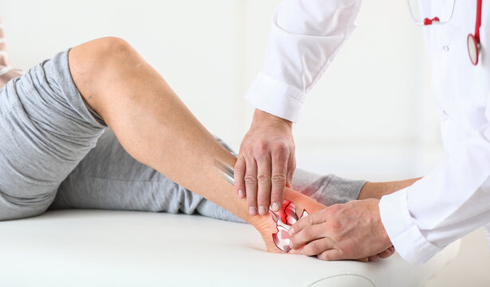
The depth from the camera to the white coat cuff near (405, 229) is 151.8 cm.
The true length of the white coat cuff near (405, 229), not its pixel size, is 12.5 cm.
